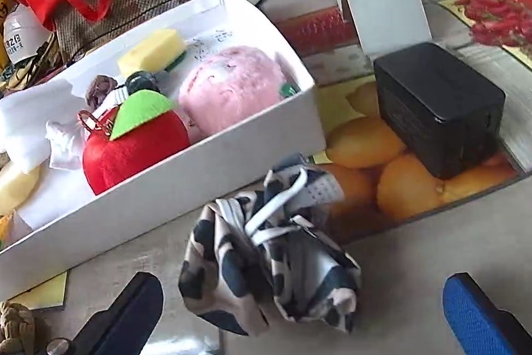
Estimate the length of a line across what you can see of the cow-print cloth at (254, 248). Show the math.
Physical size ≈ 5.6 cm
Endpoints: (185, 251), (340, 246)
Size in the image = √((340 - 185)² + (251 - 246)²) = 155 px
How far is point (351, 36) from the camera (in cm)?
26.1
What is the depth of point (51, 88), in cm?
23.7
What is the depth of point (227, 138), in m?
0.146
